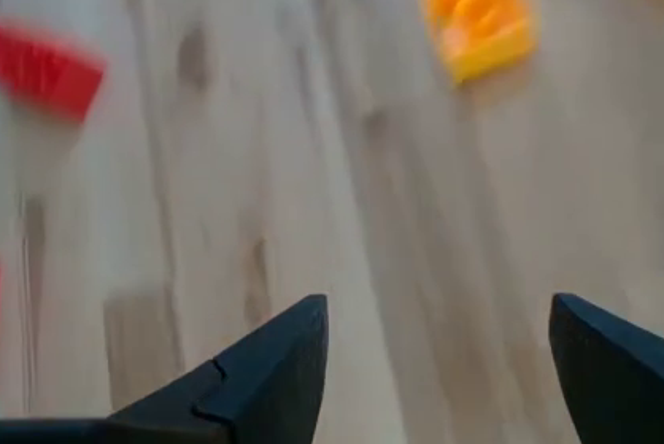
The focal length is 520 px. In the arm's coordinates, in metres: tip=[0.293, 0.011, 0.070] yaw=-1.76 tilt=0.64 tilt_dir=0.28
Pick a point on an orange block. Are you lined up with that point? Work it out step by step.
Orange block: pixel (469, 8)
Where the gripper would land if it went straight down: (497, 322)
Offset right in the picture ≈ -0.003 m
Offset up in the picture ≈ 0.109 m
Picture right, in the arm's axes = (cos(yaw), sin(yaw)) = (cos(-1.76), sin(-1.76)) = (-0.188, -0.982)
Picture up, in the arm's axes = (-sin(yaw), cos(yaw)) = (0.982, -0.188)
Move = offset right × picture right + offset up × picture up = -0.003 × (-0.188, -0.982) + 0.109 × (0.982, -0.188) = (0.108, -0.018) m
Goal = tip + move = (0.293, 0.011) + (0.108, -0.018) = (0.401, -0.007) m
Distance to move = √(0.108² + (-0.018)²) = 0.109 m
Lined up (within 0.02 m)? 0.109 ≥ 0.02, so no
